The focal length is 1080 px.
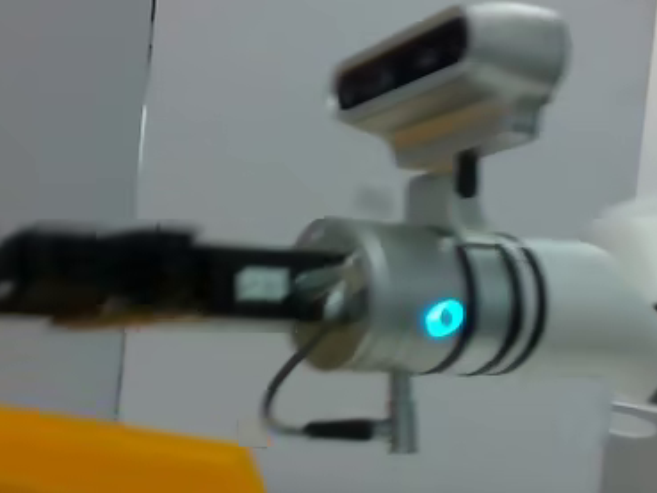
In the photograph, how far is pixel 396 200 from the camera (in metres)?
0.901

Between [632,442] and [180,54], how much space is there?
1156 millimetres

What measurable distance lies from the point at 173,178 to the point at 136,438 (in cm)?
40.6

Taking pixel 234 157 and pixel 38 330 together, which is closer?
pixel 38 330

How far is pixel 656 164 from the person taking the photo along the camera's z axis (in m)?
2.174

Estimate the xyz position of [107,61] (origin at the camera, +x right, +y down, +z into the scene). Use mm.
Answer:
(-172, -144, 845)

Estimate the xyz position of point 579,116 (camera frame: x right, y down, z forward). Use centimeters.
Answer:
(19.8, -10.3, 89.0)

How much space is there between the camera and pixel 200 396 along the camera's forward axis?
913 mm

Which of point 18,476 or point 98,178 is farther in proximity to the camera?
point 98,178

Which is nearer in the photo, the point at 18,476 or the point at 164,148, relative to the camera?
the point at 18,476

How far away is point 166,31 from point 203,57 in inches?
1.53

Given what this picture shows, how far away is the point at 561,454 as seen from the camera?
0.891 metres

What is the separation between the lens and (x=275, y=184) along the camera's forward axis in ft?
2.982

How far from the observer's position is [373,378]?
2.957 ft

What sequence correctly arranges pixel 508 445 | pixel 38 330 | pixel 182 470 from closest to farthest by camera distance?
pixel 182 470
pixel 38 330
pixel 508 445

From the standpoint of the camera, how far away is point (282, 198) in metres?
0.908

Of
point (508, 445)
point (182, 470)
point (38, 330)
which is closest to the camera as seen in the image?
point (182, 470)

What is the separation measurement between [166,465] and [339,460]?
388 mm

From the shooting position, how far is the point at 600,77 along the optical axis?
88.9cm

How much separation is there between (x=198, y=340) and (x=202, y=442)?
37.7cm

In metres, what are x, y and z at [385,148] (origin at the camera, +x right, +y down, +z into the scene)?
(0.046, -0.080, 0.902)

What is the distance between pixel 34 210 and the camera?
0.758 m

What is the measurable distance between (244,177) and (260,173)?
14 millimetres
